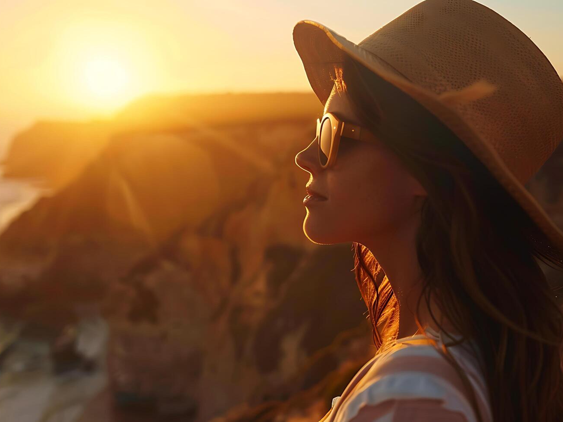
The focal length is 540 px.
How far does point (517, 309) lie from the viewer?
60.3 inches

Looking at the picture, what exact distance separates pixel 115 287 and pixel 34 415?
5.82 m

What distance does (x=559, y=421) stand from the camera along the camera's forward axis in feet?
5.41

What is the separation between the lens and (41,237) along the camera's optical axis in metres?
37.4

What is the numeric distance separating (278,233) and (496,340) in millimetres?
17434

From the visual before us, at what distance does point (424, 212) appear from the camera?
5.41 ft

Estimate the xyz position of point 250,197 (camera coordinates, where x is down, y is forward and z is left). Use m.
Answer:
(-0.58, 22.03, 1.27)

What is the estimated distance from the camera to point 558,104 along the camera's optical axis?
165 centimetres

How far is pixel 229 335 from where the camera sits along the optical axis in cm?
1719

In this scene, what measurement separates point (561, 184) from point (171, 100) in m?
55.5

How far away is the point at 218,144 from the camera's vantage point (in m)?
44.1

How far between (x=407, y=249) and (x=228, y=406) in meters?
15.4

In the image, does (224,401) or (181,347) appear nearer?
(224,401)

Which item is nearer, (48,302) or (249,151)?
(48,302)

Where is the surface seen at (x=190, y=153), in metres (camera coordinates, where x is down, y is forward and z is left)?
(-4.73, 43.26, 7.42)

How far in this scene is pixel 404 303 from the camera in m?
1.74

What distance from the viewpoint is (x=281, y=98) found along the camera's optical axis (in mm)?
54305

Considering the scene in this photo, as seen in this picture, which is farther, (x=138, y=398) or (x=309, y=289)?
(x=138, y=398)

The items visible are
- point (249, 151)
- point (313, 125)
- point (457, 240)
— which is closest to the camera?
point (457, 240)

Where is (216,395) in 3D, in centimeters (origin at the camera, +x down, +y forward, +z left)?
(587, 1693, 206)

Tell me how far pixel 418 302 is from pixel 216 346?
54.9ft

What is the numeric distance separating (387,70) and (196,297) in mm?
21104

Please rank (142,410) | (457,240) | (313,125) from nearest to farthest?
(457,240), (142,410), (313,125)
